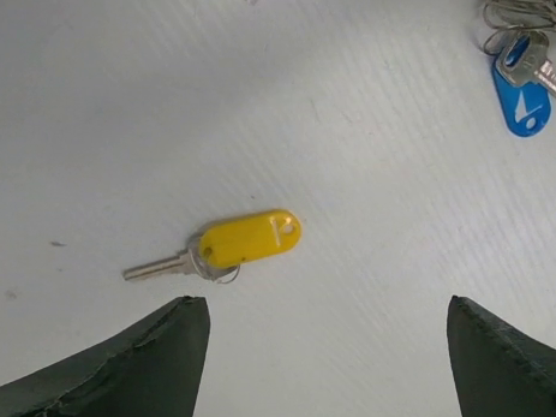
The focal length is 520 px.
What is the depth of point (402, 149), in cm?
24.7
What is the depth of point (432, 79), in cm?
23.3
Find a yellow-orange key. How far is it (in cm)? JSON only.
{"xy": [237, 240], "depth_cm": 24.6}
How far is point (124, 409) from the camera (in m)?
0.091
